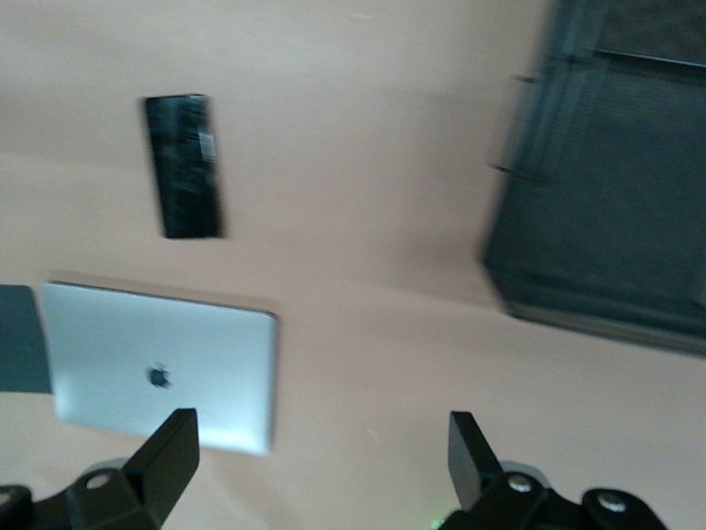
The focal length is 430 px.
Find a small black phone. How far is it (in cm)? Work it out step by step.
Location: (180, 133)
Endpoints: (174, 95), (196, 237)
Span in pixels = sqrt((196 - 174)^2 + (237 - 95)^2) = 144 px
Physical span: about 15.6 cm
Distance from the camera = focal length * physical span / span in pixels = 430 * 15.6 / 144 = 46.6 cm
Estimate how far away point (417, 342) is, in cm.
52.1
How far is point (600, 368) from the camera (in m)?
0.508
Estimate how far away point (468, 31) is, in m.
0.412
